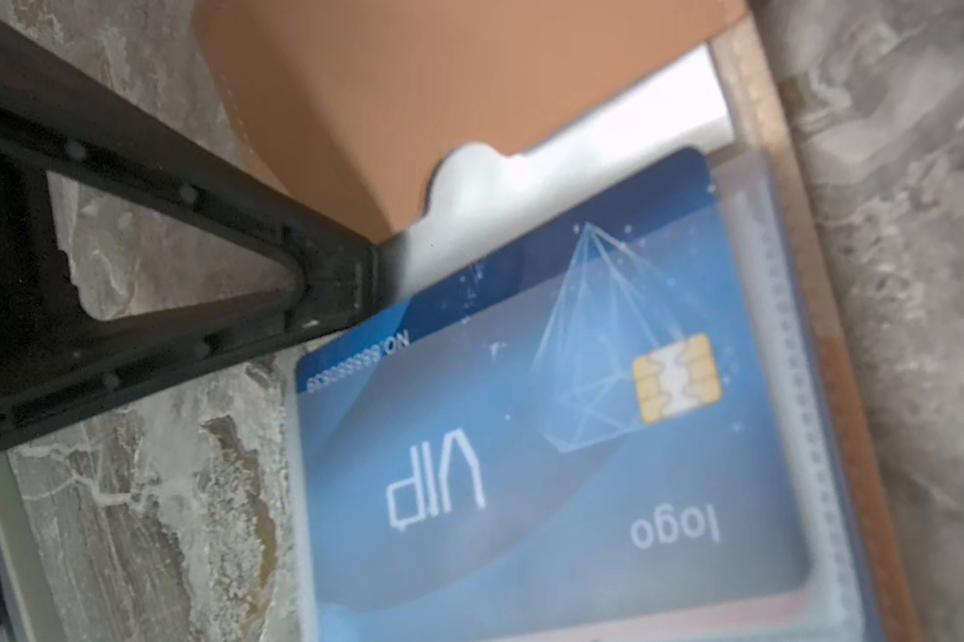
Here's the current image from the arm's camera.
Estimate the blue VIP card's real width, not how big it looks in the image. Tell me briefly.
Probably around 5.3 cm.
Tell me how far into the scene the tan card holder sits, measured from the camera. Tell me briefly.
About 10.5 cm from the camera.
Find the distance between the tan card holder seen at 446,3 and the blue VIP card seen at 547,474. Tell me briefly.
approx 7.6 cm
